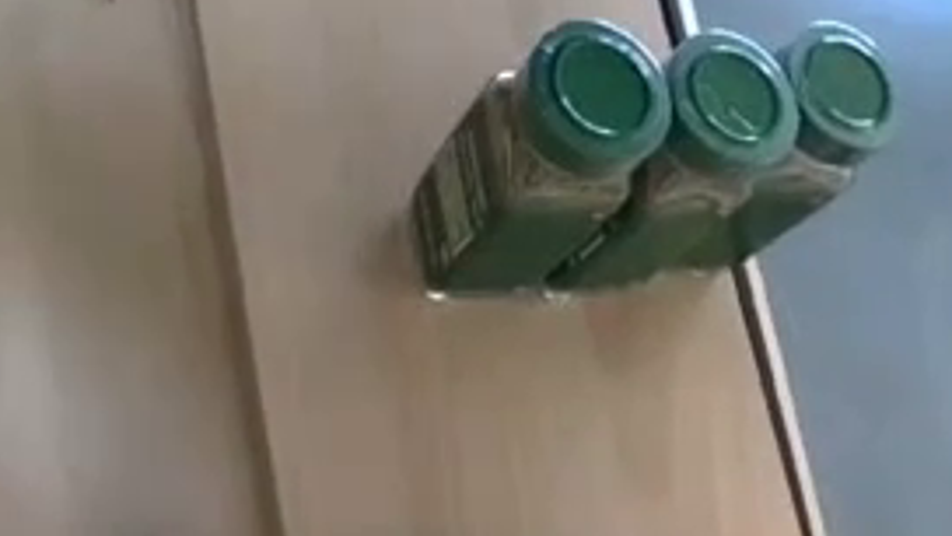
Prompt: What would you say the width of the green-capped spice jar at (526, 183) is? (Unit: centimetres) Roughly is fine. Spell it out.
Response: five centimetres

